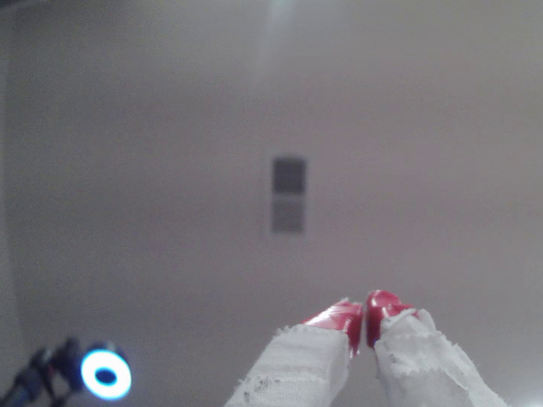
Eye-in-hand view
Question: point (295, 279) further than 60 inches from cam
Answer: No

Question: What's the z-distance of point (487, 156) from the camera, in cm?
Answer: 77.5 centimeters

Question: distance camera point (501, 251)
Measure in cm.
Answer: 80.6 centimeters

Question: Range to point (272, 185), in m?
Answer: 0.841 meters

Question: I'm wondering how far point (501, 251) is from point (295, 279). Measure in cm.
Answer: 40.4 centimeters

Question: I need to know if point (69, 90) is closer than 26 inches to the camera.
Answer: No

